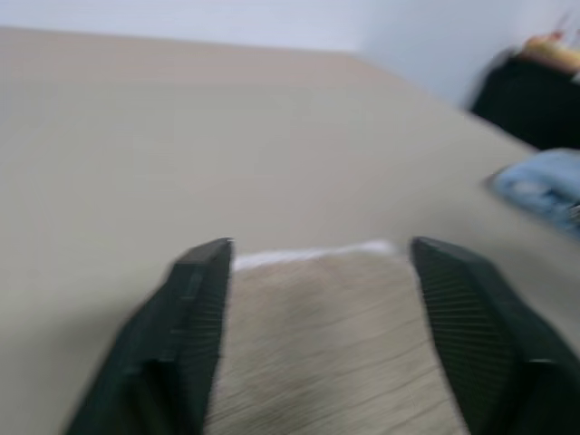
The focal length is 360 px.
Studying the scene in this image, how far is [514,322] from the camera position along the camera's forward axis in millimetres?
63

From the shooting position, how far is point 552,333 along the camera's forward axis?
62 millimetres

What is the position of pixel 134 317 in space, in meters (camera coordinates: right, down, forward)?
(-0.030, 0.019, 0.068)

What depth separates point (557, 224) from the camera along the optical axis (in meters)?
0.378

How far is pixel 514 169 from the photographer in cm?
40.4

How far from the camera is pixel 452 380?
3.07 inches

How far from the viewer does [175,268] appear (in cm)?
7.9

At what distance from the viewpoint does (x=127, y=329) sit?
0.066m

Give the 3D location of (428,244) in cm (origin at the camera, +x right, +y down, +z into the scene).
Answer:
(3.7, 0.7, 9.5)

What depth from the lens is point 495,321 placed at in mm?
65

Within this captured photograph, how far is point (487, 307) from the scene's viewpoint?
67 mm

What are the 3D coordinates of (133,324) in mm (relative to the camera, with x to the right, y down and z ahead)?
(-29, 20, 66)
